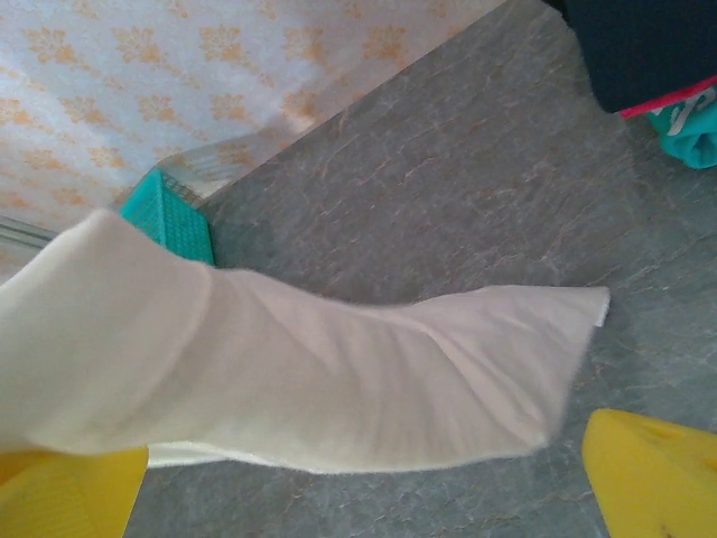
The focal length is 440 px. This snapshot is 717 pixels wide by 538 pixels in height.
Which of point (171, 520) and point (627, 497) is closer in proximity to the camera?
point (627, 497)

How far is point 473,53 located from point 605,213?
242 millimetres

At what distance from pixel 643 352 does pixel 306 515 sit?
337 millimetres

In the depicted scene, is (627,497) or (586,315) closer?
(627,497)

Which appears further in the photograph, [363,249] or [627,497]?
[363,249]

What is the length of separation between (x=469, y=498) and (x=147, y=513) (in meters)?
0.487

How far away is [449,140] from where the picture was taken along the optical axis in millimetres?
455

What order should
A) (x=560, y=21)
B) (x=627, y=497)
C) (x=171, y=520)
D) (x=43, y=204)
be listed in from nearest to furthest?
(x=627, y=497)
(x=560, y=21)
(x=171, y=520)
(x=43, y=204)

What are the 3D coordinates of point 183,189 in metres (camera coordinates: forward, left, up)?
(0.736, 0.304, 0.127)

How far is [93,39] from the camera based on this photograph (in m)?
0.484

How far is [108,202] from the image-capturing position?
0.751 metres

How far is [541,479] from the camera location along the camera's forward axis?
0.311 metres

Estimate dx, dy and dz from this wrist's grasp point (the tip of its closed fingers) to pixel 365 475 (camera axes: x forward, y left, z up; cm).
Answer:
(30.7, -0.2, -15.8)

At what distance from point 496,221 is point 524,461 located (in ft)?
0.649

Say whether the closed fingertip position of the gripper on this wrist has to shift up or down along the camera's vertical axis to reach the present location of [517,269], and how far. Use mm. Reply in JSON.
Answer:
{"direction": "up", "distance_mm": 32}

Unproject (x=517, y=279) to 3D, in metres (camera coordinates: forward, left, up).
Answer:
(0.366, -0.129, -0.012)

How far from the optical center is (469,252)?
1.318ft

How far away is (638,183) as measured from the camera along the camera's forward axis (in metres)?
0.328

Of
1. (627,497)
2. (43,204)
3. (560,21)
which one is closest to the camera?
(627,497)

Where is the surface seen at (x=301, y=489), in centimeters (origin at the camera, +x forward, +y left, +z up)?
(44.2, 6.2, -22.7)

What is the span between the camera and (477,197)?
0.414 m

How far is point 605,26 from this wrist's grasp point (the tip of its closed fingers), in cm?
25.2

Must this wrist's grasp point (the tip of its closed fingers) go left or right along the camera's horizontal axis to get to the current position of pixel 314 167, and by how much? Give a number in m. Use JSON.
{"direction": "left", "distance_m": 0.066}

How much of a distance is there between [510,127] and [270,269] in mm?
340

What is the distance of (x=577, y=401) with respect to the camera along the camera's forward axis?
31.0 cm

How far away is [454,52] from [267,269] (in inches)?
13.79

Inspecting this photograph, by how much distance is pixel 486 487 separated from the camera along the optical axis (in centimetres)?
33.2
